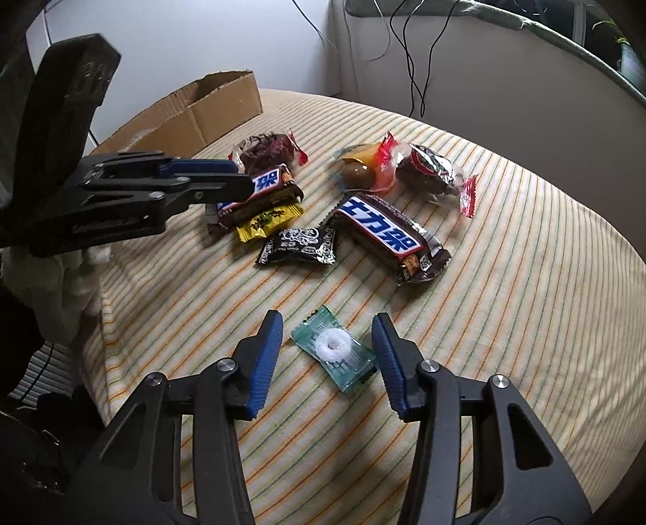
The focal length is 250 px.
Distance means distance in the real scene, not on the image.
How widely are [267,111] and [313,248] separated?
0.255 meters

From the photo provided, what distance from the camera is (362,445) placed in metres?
0.091

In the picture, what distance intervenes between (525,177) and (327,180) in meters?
0.197

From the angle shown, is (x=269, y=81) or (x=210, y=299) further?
(x=269, y=81)

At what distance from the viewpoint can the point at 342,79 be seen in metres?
0.586

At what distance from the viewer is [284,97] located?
32.1 centimetres

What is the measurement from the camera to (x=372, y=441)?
9.1cm

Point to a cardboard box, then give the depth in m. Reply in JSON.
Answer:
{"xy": [218, 105], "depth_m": 0.237}

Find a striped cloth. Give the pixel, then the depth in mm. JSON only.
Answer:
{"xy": [505, 323], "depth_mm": 112}

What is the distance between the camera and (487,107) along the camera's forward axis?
1.222 feet

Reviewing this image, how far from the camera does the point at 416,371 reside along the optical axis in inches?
2.90

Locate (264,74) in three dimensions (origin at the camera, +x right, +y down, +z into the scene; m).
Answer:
(-0.133, -0.402, 0.434)

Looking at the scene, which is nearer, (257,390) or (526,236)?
(257,390)

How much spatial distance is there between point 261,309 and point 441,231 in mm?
126

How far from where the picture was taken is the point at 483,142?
441 mm

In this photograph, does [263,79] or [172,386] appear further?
[263,79]

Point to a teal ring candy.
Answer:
(333, 347)

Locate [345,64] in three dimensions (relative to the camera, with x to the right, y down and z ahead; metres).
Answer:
(0.057, -0.527, 0.540)

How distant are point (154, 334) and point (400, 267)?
16.3 centimetres

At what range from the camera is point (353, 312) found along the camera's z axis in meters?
0.133
